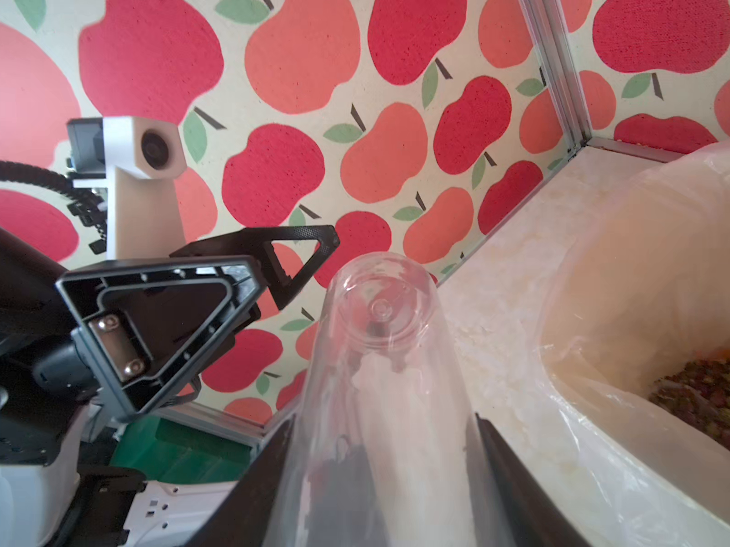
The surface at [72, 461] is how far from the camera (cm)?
Approx. 24.3 cm
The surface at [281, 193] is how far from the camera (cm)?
Approx. 55.1 cm
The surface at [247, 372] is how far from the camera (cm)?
Approx. 73.2 cm
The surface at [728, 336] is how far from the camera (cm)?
Approx. 26.5 cm
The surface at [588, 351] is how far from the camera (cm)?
Approx. 20.4 cm
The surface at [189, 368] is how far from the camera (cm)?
Approx. 12.9 cm
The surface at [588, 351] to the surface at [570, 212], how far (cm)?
Approx. 44.7 cm
